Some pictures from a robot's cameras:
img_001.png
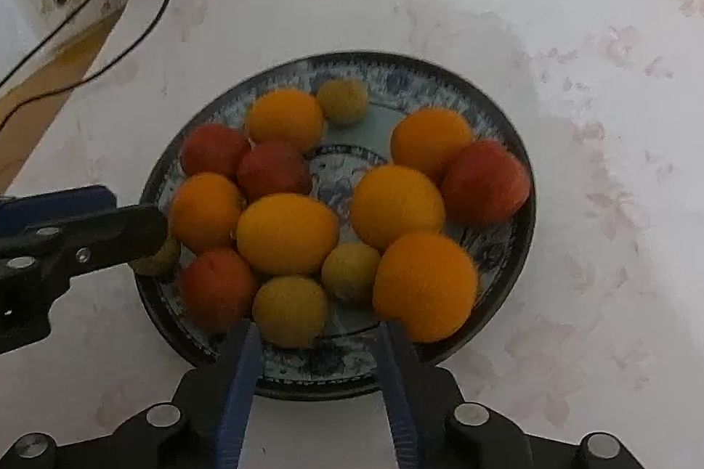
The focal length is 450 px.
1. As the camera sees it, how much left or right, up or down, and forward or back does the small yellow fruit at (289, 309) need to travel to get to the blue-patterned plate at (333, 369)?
15 millimeters to the right, 22 millimeters down and 2 millimeters forward
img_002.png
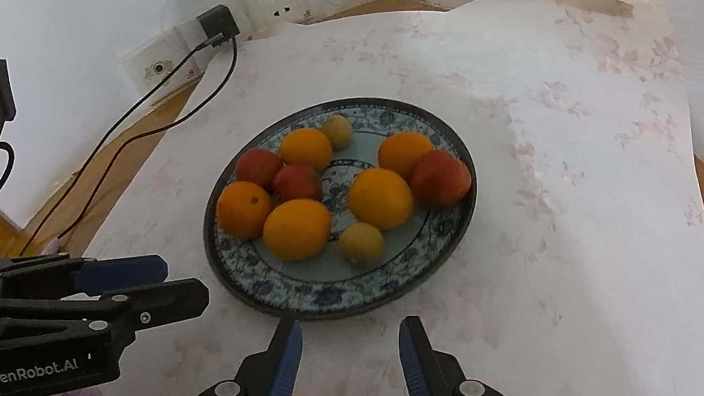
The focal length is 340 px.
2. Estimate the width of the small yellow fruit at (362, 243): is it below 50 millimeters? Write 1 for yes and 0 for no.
1
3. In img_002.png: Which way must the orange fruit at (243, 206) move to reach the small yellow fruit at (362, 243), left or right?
right
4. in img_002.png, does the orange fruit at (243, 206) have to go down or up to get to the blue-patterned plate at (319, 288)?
down
